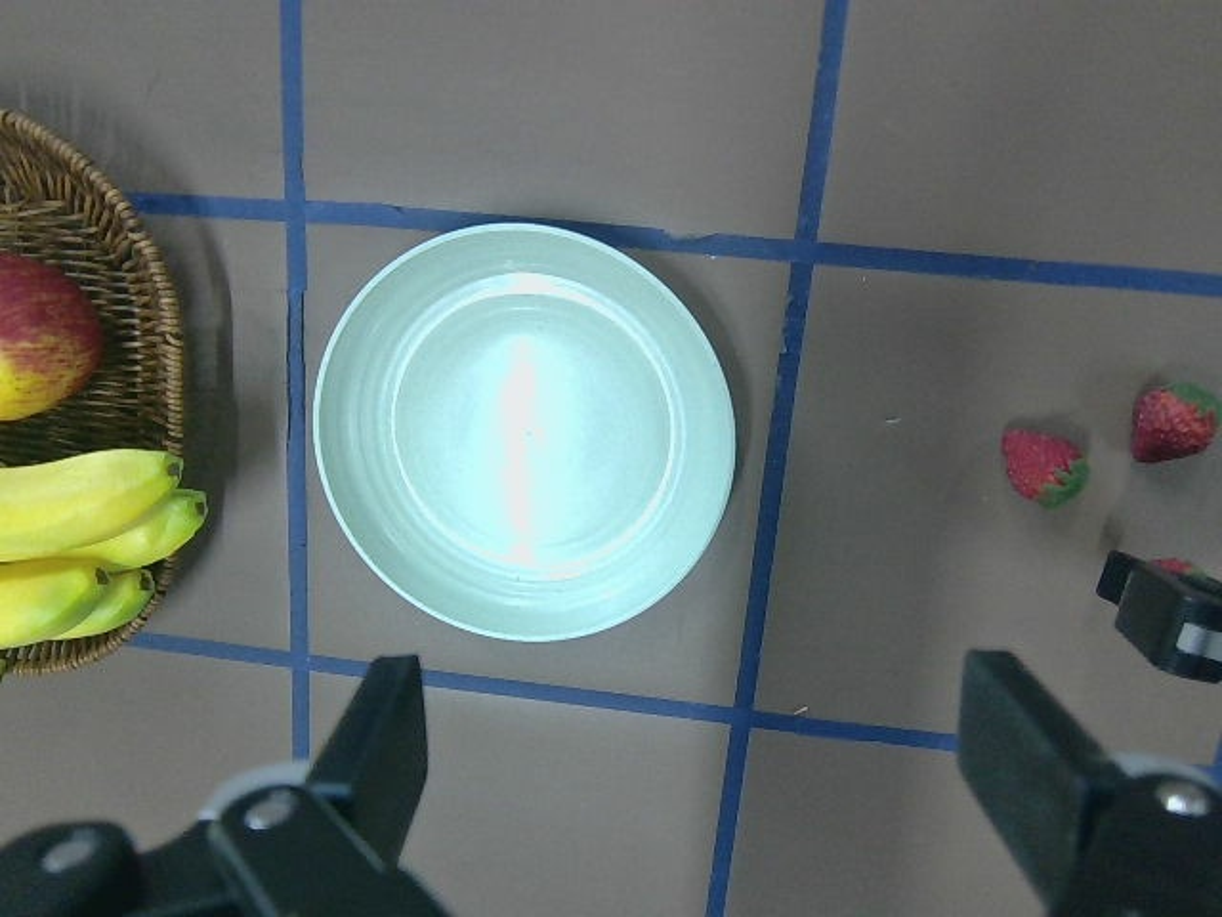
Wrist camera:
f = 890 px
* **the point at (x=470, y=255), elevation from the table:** 2 centimeters
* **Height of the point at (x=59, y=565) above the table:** 8 centimeters
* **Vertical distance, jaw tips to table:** 27 centimeters
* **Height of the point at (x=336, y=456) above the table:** 2 centimeters
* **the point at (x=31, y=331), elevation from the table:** 6 centimeters
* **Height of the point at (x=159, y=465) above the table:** 8 centimeters
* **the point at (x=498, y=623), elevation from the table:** 2 centimeters
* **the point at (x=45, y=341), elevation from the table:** 6 centimeters
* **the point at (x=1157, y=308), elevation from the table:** 0 centimeters
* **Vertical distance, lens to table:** 42 centimeters
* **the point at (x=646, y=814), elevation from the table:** 0 centimeters
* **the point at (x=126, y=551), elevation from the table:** 7 centimeters
